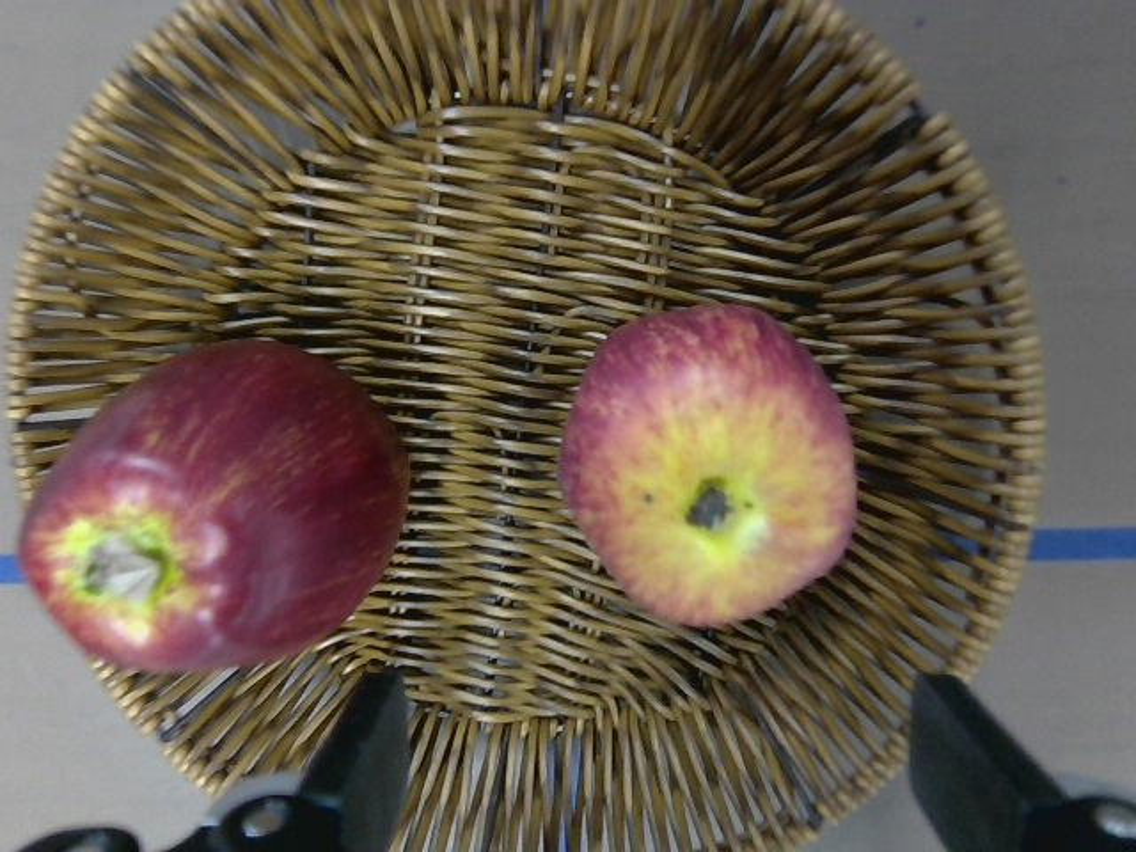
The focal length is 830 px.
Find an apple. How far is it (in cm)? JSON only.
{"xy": [710, 465], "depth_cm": 17.8}
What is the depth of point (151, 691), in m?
0.238
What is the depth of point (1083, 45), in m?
0.216
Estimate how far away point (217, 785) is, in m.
0.242
